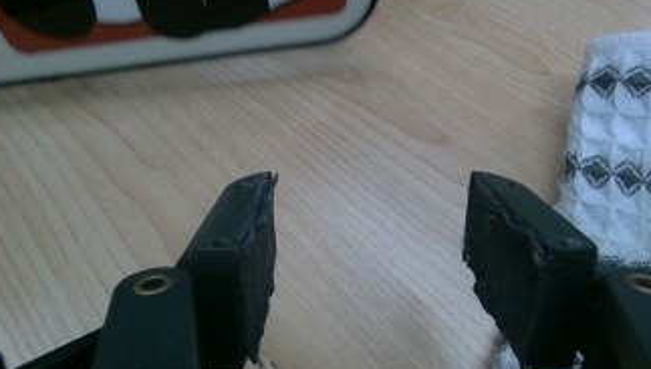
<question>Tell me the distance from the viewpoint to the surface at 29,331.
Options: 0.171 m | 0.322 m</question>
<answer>0.171 m</answer>
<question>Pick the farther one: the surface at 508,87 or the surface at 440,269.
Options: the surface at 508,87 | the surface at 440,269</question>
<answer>the surface at 508,87</answer>
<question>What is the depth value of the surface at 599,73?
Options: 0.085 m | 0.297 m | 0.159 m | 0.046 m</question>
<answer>0.159 m</answer>
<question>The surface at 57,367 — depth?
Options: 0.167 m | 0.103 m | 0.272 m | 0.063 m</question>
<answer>0.063 m</answer>
